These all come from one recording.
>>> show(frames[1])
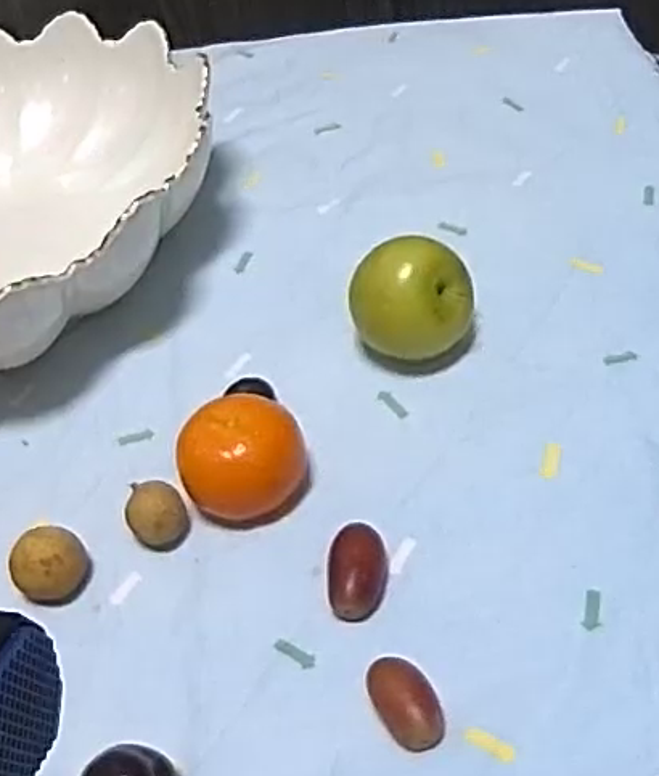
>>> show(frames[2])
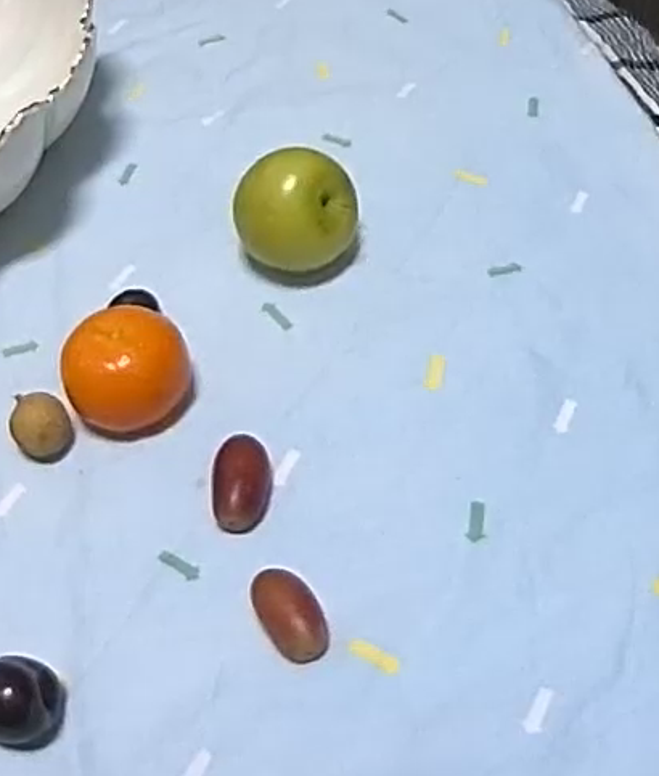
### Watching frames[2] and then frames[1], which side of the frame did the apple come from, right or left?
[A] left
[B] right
A

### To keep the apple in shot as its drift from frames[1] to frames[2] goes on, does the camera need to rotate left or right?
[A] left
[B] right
A

